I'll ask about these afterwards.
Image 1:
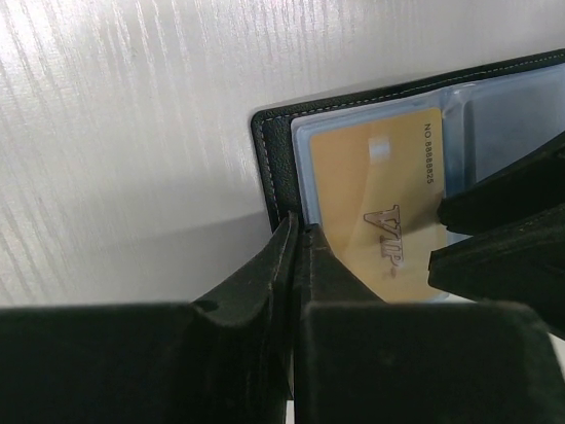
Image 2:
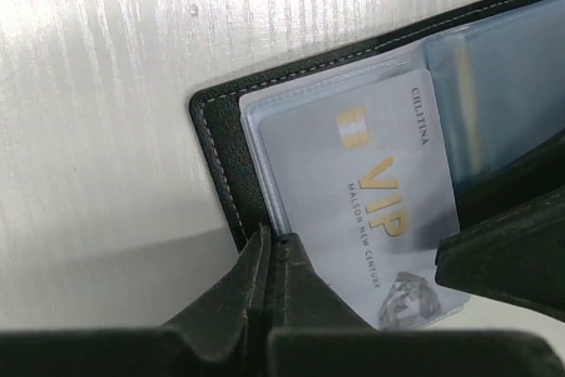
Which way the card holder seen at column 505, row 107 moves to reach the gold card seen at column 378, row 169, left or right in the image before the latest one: left.
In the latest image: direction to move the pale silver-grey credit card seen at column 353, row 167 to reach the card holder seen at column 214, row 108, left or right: left
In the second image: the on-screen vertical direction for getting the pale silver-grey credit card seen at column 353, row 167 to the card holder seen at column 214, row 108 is up
